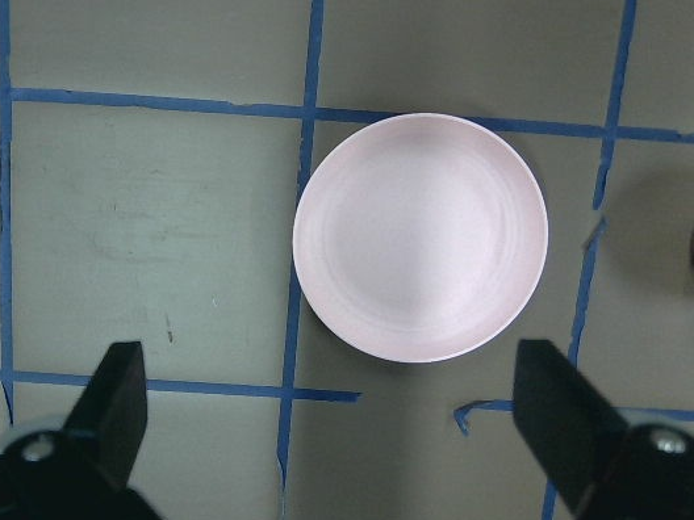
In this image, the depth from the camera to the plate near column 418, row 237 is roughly 49.6 cm.
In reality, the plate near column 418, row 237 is 19.7 cm wide.
